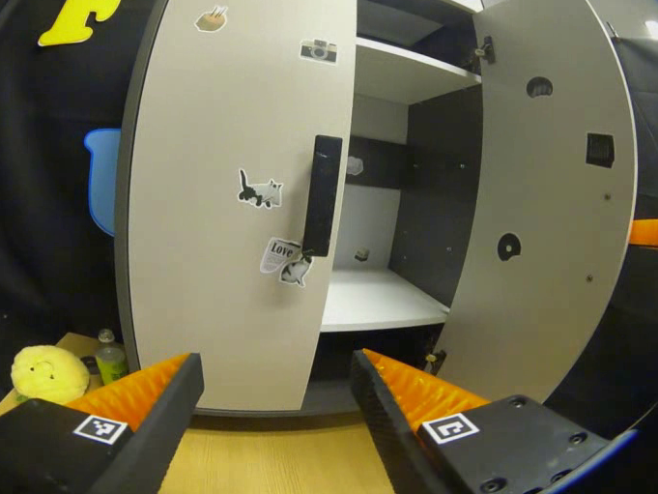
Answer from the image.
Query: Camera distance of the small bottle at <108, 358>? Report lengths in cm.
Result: 48.2 centimeters
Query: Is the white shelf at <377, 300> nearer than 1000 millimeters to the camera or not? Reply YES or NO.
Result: YES
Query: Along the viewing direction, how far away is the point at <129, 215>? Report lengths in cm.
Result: 30.7 centimeters
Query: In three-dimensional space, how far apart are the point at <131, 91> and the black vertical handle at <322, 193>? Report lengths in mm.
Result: 266 millimeters
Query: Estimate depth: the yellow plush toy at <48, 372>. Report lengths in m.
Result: 0.411 meters
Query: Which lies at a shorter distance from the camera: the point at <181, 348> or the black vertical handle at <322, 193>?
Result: the black vertical handle at <322, 193>
